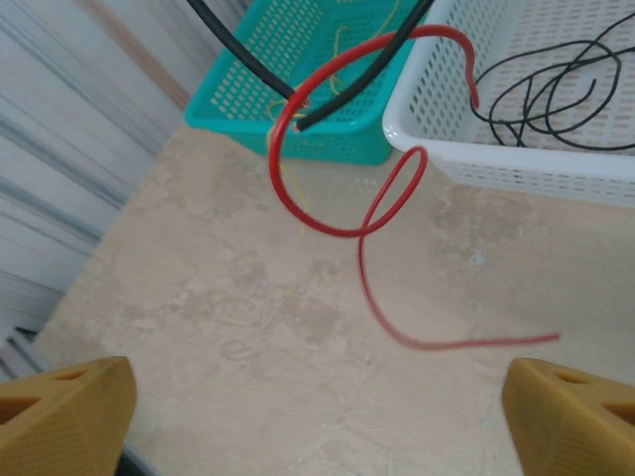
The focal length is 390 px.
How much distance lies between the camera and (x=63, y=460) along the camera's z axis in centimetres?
7.1

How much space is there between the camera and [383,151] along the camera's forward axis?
1.350ft

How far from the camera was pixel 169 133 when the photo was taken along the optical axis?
2.414 feet

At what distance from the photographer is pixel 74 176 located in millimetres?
622

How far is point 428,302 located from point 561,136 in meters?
0.196

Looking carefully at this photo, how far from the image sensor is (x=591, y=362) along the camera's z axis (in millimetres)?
275

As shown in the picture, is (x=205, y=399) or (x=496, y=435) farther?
(x=205, y=399)

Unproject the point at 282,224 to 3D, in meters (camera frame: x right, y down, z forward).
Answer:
(-0.039, -0.013, 0.462)

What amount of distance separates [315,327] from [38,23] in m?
0.568

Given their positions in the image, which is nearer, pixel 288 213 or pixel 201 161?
pixel 288 213

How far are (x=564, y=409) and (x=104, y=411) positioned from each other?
93mm

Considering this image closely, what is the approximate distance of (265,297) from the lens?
42.5cm

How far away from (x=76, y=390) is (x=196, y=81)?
778mm

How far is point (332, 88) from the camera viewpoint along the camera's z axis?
0.523 m

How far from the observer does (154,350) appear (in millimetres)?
459

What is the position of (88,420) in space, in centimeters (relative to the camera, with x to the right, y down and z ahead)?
(-4.6, 3.8, 7.9)
